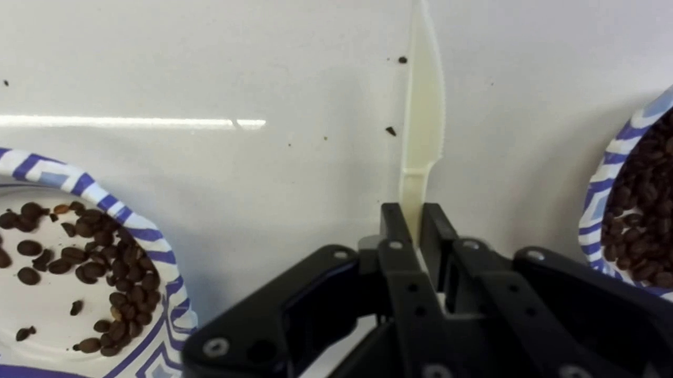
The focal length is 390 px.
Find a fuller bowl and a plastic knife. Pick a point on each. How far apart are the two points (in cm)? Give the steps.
Fuller bowl: pixel (601, 194), depth ~ 17.3 cm
Plastic knife: pixel (424, 110), depth ~ 15.5 cm
Offset across the image ~ 9.0 cm
Depth offset = 17.3 - 15.5 = 1.8 cm
Total distance = sqrt(offset across the image**2 + depth offset**2) = sqrt(9.0**2 + 1.8**2) = 9.2 cm
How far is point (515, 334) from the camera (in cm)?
8.1
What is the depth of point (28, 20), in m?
0.167
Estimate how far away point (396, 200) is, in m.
0.206
